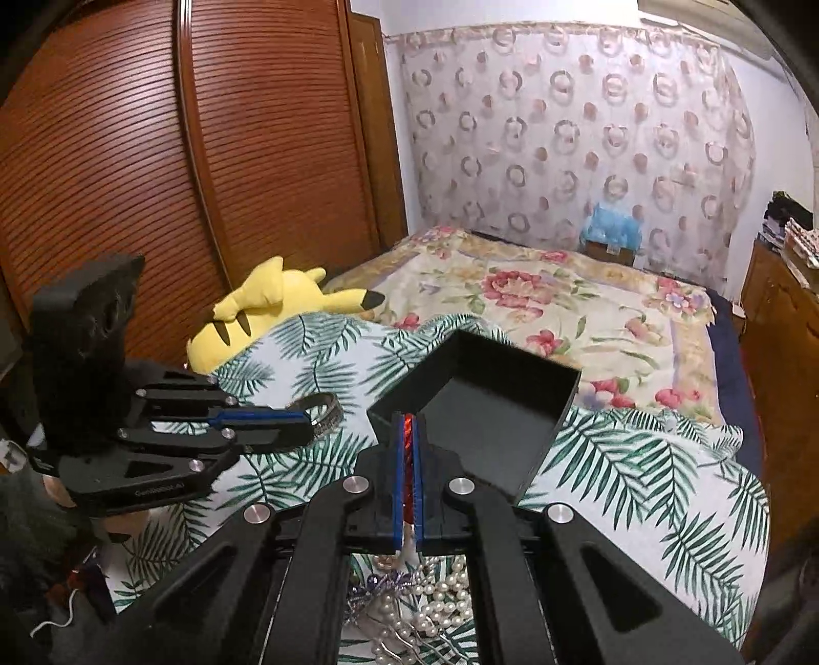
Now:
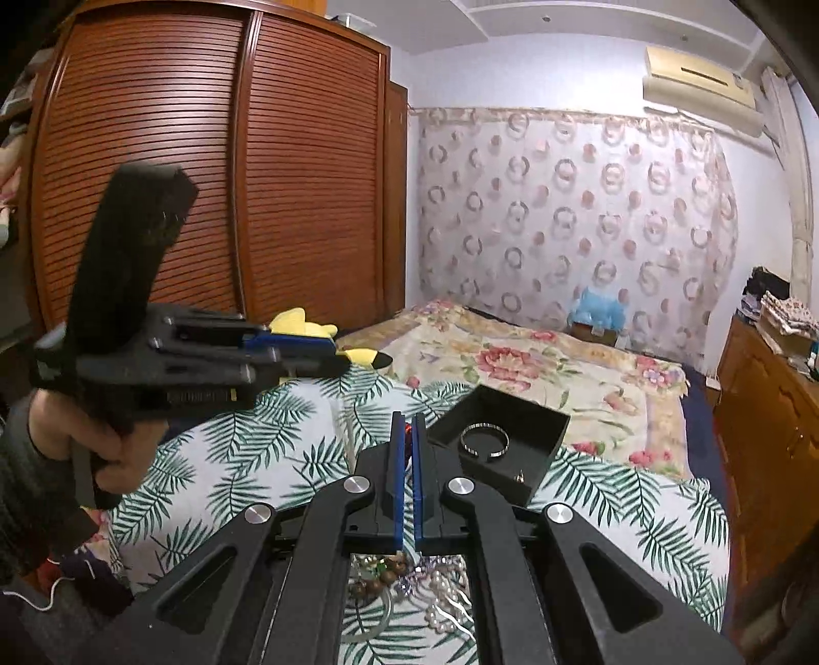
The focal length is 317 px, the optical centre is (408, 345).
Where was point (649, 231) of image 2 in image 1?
[660, 144]
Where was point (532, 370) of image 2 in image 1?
[543, 295]
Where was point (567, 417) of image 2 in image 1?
[578, 371]
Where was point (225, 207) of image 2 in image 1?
[186, 171]
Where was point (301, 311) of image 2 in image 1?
[279, 260]
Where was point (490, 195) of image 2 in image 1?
[483, 113]
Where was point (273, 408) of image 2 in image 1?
[230, 379]
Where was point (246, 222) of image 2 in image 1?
[211, 180]
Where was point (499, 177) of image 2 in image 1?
[491, 94]
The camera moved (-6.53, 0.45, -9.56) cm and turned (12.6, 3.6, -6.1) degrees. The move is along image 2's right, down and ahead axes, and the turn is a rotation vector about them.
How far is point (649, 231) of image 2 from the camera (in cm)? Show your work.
Match in image 1: (660, 144)
Lens distortion: too large to triangulate
Depth by eye ≈ 141.2 cm
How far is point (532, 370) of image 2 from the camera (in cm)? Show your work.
Match in image 1: (543, 295)
Lens distortion: too large to triangulate
Depth by eye ≈ 111.4 cm
